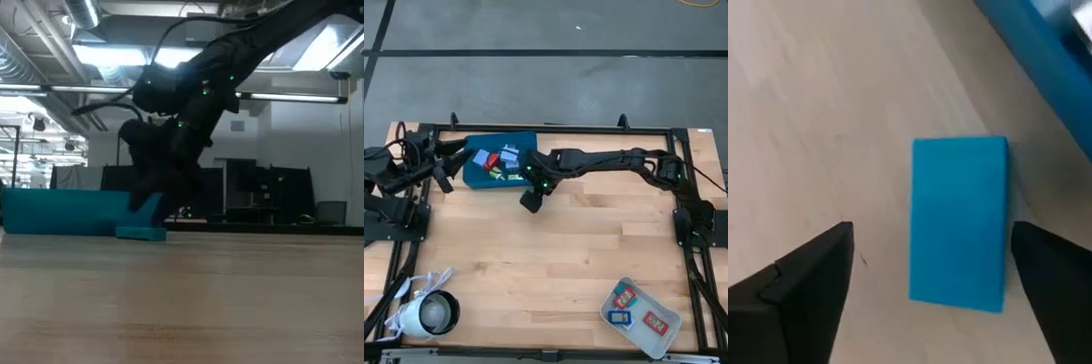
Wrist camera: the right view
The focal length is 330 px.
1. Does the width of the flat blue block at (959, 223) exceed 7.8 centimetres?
No.
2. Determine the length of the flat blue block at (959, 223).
I'd say 5.9 centimetres.
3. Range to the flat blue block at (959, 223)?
11.4 centimetres or so.
